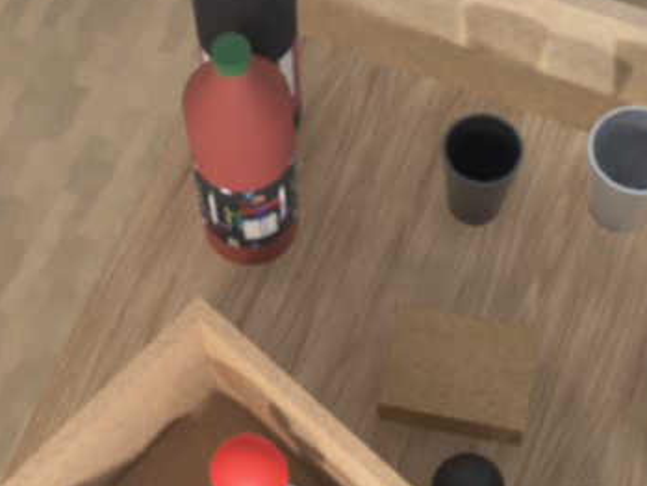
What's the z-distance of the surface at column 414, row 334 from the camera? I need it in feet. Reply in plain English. Around 4.7 feet.
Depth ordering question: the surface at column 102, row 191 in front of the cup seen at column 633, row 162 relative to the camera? No
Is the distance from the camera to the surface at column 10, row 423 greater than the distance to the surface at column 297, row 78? Yes
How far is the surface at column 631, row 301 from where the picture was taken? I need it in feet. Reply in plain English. It's 4.9 feet away.
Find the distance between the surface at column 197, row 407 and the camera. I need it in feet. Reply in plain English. I'd estimate 4.8 feet.
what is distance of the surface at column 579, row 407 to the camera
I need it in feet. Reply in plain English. Looks like 4.8 feet.
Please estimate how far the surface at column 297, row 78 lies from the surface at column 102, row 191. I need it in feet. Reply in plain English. Close to 2.6 feet.
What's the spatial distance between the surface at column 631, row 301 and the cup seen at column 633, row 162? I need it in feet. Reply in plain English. It comes to 0.4 feet.
